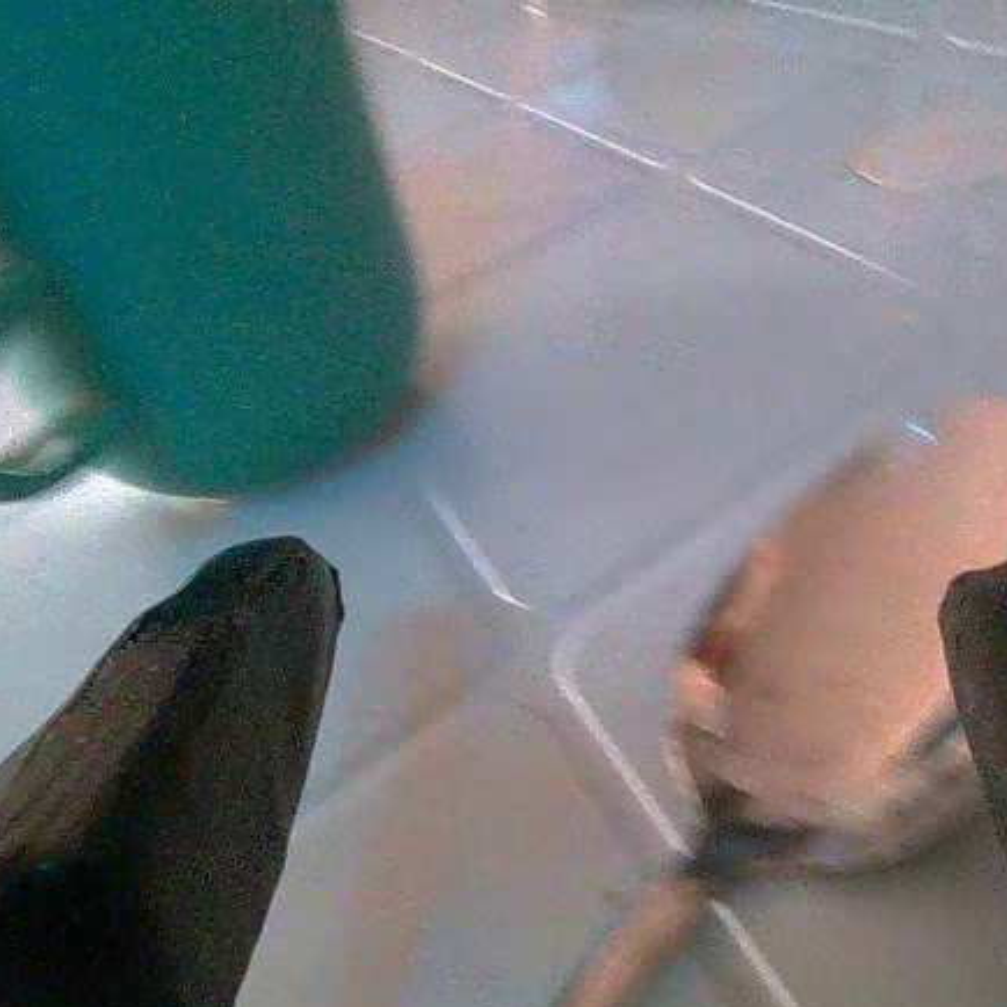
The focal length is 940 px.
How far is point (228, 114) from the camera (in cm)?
12.5
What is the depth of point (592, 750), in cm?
12.0
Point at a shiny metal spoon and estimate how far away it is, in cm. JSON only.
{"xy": [817, 743], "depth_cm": 10.4}
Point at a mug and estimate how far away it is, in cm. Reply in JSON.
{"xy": [142, 186], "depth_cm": 12.3}
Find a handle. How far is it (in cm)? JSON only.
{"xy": [669, 910], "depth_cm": 10.2}
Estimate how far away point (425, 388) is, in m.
0.193
